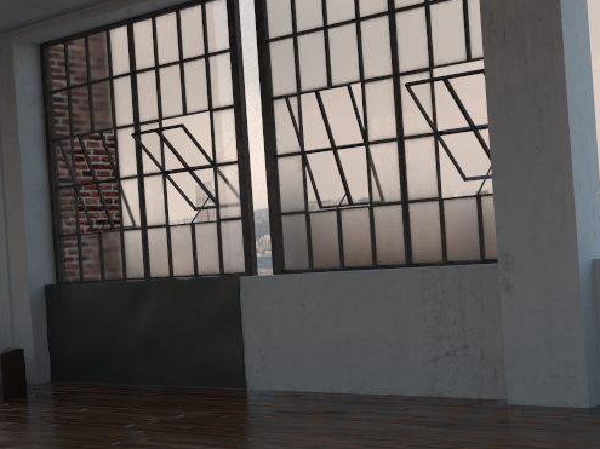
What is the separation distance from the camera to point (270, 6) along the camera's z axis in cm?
837

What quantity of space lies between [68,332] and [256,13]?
3504 millimetres

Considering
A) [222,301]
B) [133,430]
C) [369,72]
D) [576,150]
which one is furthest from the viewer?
[222,301]

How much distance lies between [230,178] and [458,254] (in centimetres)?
225

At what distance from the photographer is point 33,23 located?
9.83 metres

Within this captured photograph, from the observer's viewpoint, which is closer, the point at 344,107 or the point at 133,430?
the point at 133,430

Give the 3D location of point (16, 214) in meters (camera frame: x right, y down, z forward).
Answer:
(-2.62, -0.09, 10.12)

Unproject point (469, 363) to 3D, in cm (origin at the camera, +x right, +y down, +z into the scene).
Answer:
(113, 93, 708)

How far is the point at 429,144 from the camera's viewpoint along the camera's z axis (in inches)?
292

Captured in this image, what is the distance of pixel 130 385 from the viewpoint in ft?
30.6

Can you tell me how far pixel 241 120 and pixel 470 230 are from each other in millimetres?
2282

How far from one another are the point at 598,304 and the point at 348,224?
2.12m

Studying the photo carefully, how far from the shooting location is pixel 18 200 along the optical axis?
10.1 m

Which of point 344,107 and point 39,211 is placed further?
point 39,211

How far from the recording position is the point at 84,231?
10.5 m

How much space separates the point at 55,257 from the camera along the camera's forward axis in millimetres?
10242

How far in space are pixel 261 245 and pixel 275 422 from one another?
35.5m

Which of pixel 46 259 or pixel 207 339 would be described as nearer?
pixel 207 339

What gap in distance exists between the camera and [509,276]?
6653 mm

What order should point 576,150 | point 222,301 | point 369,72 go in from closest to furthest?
point 576,150 < point 369,72 < point 222,301

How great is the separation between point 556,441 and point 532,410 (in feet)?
3.27

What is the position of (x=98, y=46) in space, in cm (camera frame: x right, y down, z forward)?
(-179, -159, 976)

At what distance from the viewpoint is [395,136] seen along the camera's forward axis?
25.0ft
